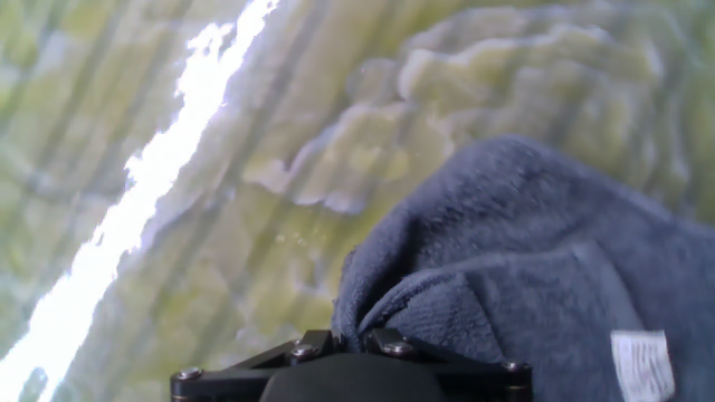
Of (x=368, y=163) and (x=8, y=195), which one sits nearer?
(x=368, y=163)

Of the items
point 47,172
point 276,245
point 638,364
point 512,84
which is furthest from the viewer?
point 47,172

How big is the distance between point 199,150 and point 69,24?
0.12 meters

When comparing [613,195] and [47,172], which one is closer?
[613,195]

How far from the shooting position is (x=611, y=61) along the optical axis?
289mm

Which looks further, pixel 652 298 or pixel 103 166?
pixel 103 166

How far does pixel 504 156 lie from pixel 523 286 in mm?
66

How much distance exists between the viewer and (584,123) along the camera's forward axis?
0.958 feet

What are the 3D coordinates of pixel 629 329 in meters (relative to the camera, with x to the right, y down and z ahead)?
(0.132, 0.066, 0.250)

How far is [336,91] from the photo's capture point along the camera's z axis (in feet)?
1.03

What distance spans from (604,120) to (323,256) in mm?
184

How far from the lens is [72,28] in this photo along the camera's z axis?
33.7cm

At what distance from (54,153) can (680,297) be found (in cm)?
38.6

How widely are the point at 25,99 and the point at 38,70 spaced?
0.02m

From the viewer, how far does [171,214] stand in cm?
33.1

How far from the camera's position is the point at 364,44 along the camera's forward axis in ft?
1.02

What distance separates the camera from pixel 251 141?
0.32 meters

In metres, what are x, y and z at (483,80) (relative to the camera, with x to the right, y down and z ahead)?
(0.072, -0.069, 0.300)

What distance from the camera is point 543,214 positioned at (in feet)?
0.86

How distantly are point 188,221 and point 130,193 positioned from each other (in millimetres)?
44

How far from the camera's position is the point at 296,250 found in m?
0.32

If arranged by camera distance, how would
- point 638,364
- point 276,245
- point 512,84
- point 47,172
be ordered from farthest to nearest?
point 47,172
point 276,245
point 512,84
point 638,364

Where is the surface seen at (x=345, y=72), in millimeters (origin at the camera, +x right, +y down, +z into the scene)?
(-9, -77, 312)
